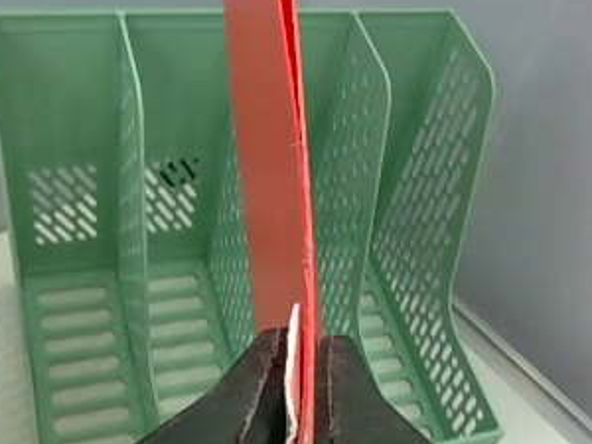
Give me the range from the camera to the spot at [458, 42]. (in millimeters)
Depth: 571 millimeters.
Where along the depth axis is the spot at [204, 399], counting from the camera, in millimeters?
106 millimeters.
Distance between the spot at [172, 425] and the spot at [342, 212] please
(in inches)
Looks like 20.2 inches.
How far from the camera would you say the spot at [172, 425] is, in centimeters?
I'd estimate 9.6 centimeters.
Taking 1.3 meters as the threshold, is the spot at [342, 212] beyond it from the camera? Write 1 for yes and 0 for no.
0
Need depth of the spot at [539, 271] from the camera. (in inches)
I'd estimate 28.3 inches.
